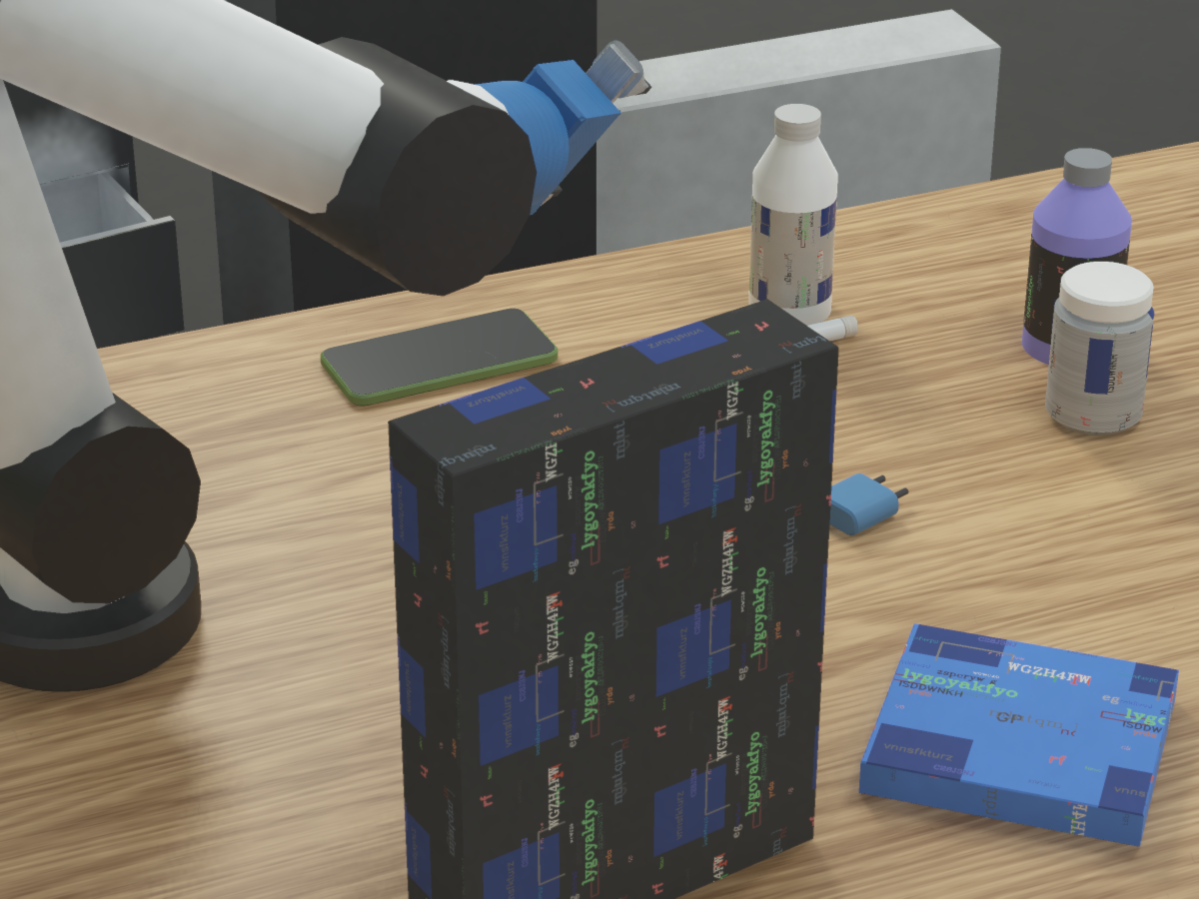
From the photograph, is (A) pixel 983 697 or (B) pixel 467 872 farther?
(A) pixel 983 697

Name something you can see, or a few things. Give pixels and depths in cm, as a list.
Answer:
- phone (438, 357): 186.3 cm

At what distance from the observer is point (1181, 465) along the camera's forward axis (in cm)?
176.5

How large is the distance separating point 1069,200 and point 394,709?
1.892 feet

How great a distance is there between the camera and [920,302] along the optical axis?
1.945 metres

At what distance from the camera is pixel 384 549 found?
1.683m

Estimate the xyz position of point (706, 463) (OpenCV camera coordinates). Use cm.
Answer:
(4.8, 0.7, 129.2)

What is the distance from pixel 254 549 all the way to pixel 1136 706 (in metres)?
0.520

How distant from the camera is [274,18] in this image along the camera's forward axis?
9.143 feet

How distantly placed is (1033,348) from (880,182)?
5.246ft

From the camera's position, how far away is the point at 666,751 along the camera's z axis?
1.363m

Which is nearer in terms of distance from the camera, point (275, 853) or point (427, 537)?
point (427, 537)

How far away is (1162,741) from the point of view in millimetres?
1499

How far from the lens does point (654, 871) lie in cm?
139.8

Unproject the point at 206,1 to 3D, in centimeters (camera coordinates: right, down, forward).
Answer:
(-19.6, -22.3, 142.7)

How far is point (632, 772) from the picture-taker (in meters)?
1.357

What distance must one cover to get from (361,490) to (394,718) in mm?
232
